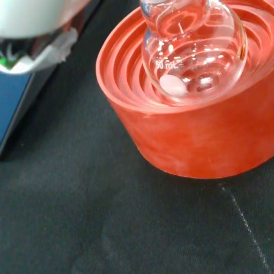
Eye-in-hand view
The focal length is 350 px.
Operator: Estimate the distance that separates pixel 87,222 and the flask @ 194,48.
Robot: About 9.7 cm.
Operator: Which of these is closer to the viewer: the flask @ 194,48 or pixel 68,109?
Robot: The flask @ 194,48.
Operator: What's the straight distance from pixel 10,127 over to pixel 269,237?
Robot: About 16.2 cm.
Operator: What's farther from the viewpoint: pixel 10,127 or pixel 106,232?
Robot: Pixel 10,127.
Operator: Checking: how far is pixel 123,15 from my camera right now?
Robot: About 28.7 cm.
